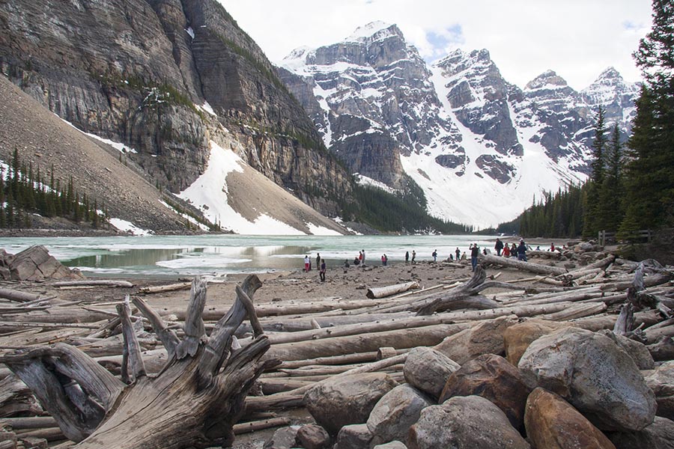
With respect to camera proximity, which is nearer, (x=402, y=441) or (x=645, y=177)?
(x=402, y=441)

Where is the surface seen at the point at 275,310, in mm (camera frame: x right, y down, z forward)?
(-1459, 2050, 9164)

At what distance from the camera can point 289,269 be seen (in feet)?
105

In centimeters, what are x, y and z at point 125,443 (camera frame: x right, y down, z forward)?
(-160, 166, 291)

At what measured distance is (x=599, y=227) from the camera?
40.9 metres

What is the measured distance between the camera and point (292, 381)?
5117 mm

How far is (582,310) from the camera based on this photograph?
299 inches

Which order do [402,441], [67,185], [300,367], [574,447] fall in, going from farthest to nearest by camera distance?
[67,185] > [300,367] > [402,441] > [574,447]

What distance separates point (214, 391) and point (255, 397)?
1239 millimetres

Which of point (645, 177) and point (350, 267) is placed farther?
point (350, 267)

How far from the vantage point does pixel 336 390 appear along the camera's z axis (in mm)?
4141

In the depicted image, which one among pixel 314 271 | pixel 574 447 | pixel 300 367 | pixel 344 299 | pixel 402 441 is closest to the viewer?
pixel 574 447

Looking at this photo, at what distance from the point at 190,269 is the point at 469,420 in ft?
95.7

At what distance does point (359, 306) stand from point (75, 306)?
25.5ft

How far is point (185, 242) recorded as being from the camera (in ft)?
211

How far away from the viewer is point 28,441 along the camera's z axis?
3.71 metres

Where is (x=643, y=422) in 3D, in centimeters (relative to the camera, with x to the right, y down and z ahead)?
(227, 147, 284)

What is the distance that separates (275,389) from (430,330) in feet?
9.26

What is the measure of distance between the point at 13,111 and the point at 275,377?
103 meters

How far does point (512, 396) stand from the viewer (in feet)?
10.8

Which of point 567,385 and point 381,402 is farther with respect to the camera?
point 381,402

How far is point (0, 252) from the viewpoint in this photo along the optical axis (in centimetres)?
2078

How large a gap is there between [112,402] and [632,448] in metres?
4.31
